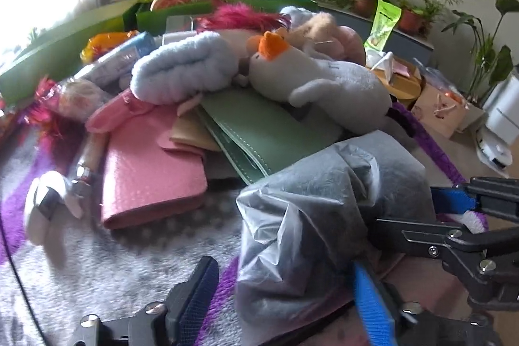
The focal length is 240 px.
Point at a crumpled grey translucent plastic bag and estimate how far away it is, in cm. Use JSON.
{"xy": [326, 210], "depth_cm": 10.9}
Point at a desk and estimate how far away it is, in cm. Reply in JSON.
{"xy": [100, 262], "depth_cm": 11.4}
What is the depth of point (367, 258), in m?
0.11
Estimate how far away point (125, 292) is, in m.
0.11
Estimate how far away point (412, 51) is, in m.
1.08
